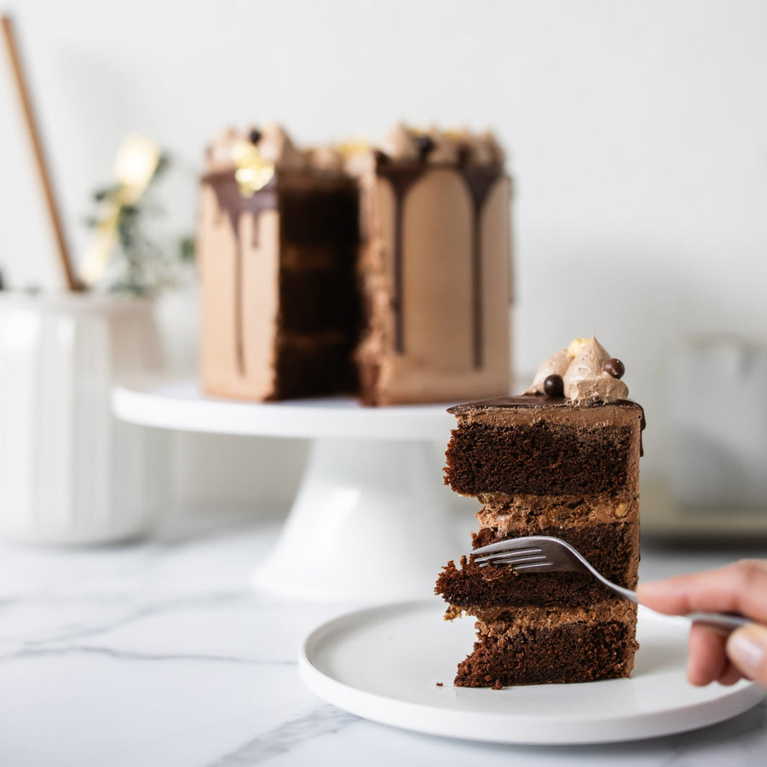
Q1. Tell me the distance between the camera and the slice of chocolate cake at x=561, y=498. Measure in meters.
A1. 0.629m

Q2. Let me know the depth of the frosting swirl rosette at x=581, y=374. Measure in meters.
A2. 0.626m

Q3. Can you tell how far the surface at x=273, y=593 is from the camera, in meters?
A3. 0.780m

